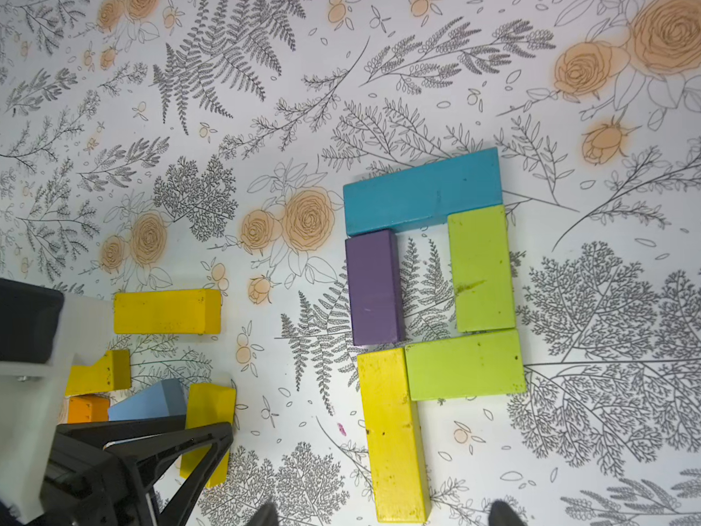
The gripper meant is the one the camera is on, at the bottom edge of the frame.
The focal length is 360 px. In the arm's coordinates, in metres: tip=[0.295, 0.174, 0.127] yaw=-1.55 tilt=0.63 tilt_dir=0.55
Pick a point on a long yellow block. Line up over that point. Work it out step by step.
Long yellow block: pixel (393, 442)
Spot straight below the gripper: (452, 427)
Offset right in the image ~ -0.031 m
Offset up in the image ~ -0.007 m
Image right, in the arm's axes = (cos(yaw), sin(yaw)) = (cos(-1.55), sin(-1.55)) = (0.021, -1.000)
Image up, in the arm's axes = (-sin(yaw), cos(yaw)) = (1.000, 0.021)
Move = offset right * image right + offset up * image up = -0.031 * (0.021, -1.000) + (-0.007) * (1.000, 0.021) = (-0.008, 0.031) m
Target = tip + move = (0.295, 0.174) + (-0.008, 0.031) = (0.287, 0.205) m
Length of the move = sqrt((-0.008)**2 + 0.031**2) = 0.032 m
Lined up to begin with (within 0.02 m)? 0.032 >= 0.02, so no
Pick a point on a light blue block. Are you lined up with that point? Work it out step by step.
Light blue block: pixel (403, 200)
Spot straight below the gripper: (452, 427)
Offset right in the image ~ -0.025 m
Offset up in the image ~ 0.120 m
Image right, in the arm's axes = (cos(yaw), sin(yaw)) = (cos(-1.55), sin(-1.55)) = (0.021, -1.000)
Image up, in the arm's axes = (-sin(yaw), cos(yaw)) = (1.000, 0.021)
Move = offset right * image right + offset up * image up = -0.025 * (0.021, -1.000) + 0.120 * (1.000, 0.021) = (0.119, 0.028) m
Target = tip + move = (0.295, 0.174) + (0.119, 0.028) = (0.414, 0.202) m
Length of the move = sqrt(0.119**2 + 0.028**2) = 0.122 m
Lined up (within 0.02 m)? 0.122 >= 0.02, so no
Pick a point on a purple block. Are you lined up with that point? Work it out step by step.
Purple block: pixel (371, 251)
Spot straight below the gripper: (452, 427)
Offset right in the image ~ -0.044 m
Offset up in the image ~ 0.094 m
Image right, in the arm's axes = (cos(yaw), sin(yaw)) = (cos(-1.55), sin(-1.55)) = (0.021, -1.000)
Image up, in the arm's axes = (-sin(yaw), cos(yaw)) = (1.000, 0.021)
Move = offset right * image right + offset up * image up = -0.044 * (0.021, -1.000) + 0.094 * (1.000, 0.021) = (0.093, 0.046) m
Target = tip + move = (0.295, 0.174) + (0.093, 0.046) = (0.388, 0.220) m
Length of the move = sqrt(0.093**2 + 0.046**2) = 0.104 m
Lined up (within 0.02 m)? 0.104 >= 0.02, so no
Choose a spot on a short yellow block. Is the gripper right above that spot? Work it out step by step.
Short yellow block: pixel (102, 377)
Spot straight below the gripper: (452, 427)
Offset right in the image ~ -0.267 m
Offset up in the image ~ 0.018 m
Image right, in the arm's axes = (cos(yaw), sin(yaw)) = (cos(-1.55), sin(-1.55)) = (0.021, -1.000)
Image up, in the arm's axes = (-sin(yaw), cos(yaw)) = (1.000, 0.021)
Move = offset right * image right + offset up * image up = -0.267 * (0.021, -1.000) + 0.018 * (1.000, 0.021) = (0.012, 0.267) m
Target = tip + move = (0.295, 0.174) + (0.012, 0.267) = (0.307, 0.441) m
Length of the move = sqrt(0.012**2 + 0.267**2) = 0.267 m
Lined up (within 0.02 m)? 0.267 >= 0.02, so no
